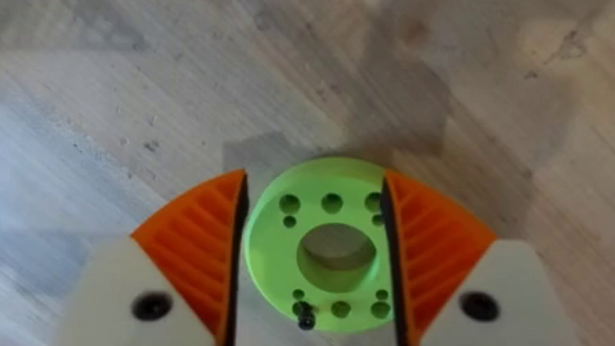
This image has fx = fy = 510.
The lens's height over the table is 22.6 cm.
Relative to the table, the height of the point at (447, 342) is 14.0 cm.
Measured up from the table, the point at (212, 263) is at 12.0 cm.
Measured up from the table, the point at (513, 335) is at 13.6 cm.
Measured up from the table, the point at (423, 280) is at 11.7 cm.
